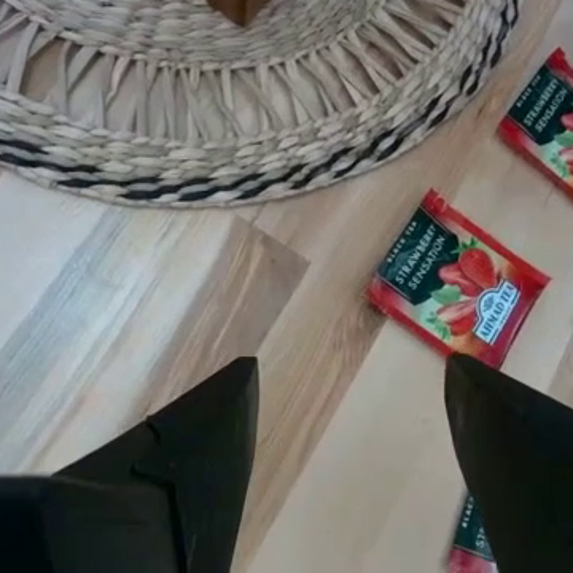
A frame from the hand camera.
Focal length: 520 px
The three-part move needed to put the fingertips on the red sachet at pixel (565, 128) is 12.6 cm right, 4.4 cm up and 19.0 cm forward.
